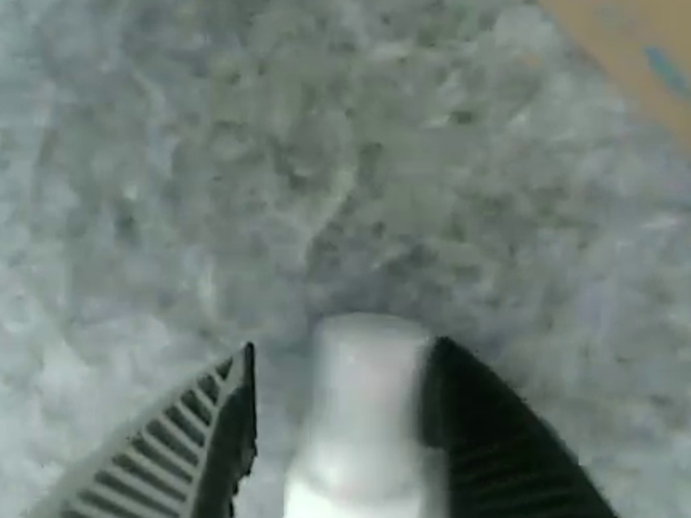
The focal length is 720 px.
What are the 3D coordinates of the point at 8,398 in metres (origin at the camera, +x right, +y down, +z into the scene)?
(-0.062, 0.026, 0.132)

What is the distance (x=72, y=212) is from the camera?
0.12 metres

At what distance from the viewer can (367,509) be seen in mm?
117

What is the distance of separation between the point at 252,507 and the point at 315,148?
0.07m

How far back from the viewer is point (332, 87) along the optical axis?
11.5 cm

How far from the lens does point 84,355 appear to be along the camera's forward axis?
129 mm

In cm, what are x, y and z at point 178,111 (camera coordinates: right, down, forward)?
(-2.7, -2.4, 11.7)

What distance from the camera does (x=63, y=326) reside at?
128 millimetres

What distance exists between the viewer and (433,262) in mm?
122

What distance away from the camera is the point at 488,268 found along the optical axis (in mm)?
122

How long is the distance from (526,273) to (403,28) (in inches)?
1.75

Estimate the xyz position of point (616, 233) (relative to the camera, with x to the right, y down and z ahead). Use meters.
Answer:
(0.044, -0.004, 0.120)

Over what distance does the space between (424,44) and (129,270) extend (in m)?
0.06

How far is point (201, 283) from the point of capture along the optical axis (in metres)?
0.12

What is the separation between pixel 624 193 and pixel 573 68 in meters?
0.02

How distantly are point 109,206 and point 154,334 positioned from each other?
0.02m

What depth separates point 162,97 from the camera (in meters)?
0.12

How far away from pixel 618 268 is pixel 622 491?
0.138 feet
